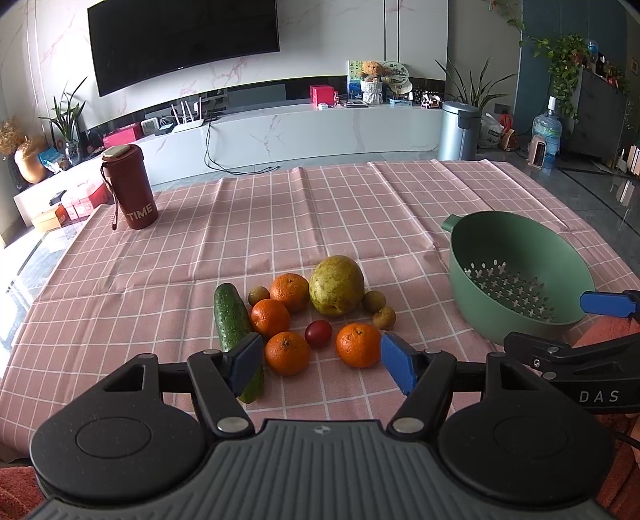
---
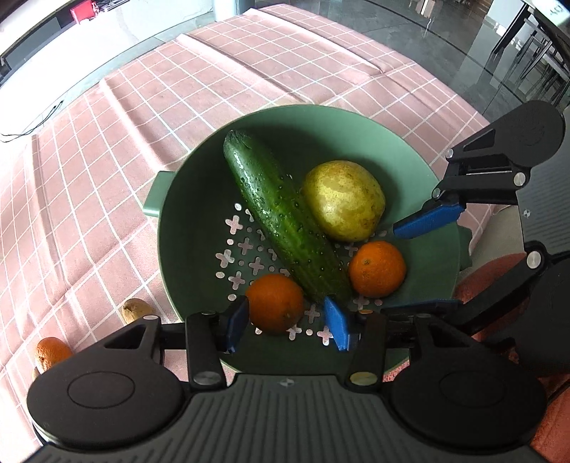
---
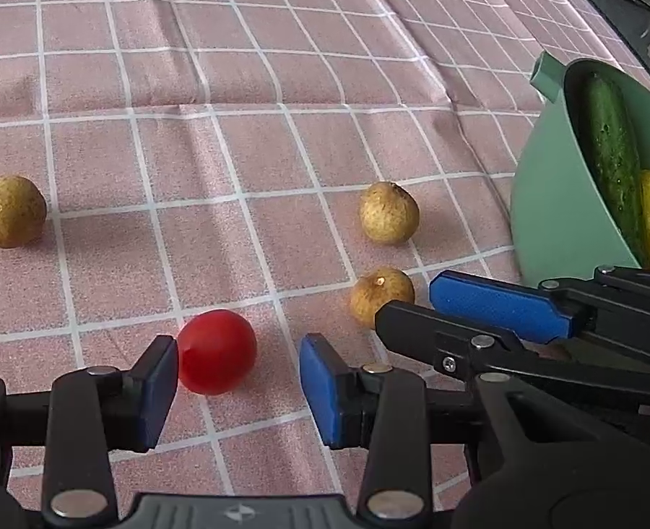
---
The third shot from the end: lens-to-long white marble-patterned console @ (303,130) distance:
1.6 metres
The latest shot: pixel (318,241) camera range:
0.2 metres
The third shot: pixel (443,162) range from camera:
0.3 metres
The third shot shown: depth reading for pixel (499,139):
0.3 metres
